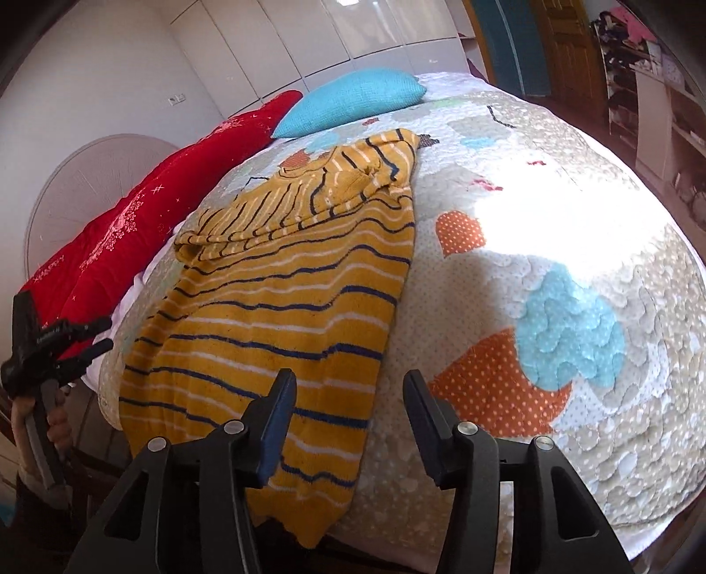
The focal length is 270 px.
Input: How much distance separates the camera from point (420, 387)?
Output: 9.7 cm
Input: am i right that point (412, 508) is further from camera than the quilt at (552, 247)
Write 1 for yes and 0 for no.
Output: 0
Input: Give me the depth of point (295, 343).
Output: 19.3 cm
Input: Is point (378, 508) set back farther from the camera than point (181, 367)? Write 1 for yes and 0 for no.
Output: 0
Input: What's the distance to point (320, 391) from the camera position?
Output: 16.2 cm
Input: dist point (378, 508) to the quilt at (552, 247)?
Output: 21.7 cm
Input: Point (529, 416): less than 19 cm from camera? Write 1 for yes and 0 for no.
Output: 1
